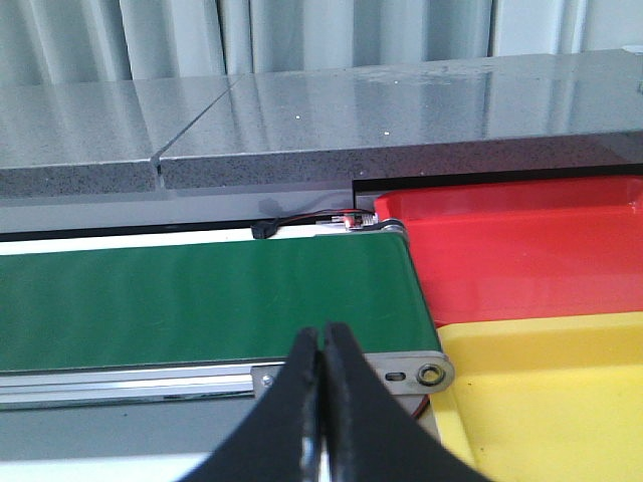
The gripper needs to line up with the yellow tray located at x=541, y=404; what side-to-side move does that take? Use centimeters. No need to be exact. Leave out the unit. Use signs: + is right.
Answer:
14
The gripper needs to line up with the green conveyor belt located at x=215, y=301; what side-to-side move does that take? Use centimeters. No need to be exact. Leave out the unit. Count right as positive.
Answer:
-7
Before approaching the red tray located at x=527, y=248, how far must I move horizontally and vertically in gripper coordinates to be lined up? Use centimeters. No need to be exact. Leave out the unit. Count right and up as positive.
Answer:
21, -12
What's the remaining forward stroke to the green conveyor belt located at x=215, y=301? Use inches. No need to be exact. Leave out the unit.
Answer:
8
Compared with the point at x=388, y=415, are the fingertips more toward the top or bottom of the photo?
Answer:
top
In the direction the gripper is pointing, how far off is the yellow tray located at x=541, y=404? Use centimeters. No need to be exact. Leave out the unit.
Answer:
16
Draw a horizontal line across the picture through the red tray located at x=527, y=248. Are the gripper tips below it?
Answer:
yes
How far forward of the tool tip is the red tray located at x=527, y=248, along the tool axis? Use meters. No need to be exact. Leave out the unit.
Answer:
0.36
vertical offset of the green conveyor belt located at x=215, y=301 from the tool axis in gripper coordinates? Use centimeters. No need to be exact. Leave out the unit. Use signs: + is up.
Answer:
-9
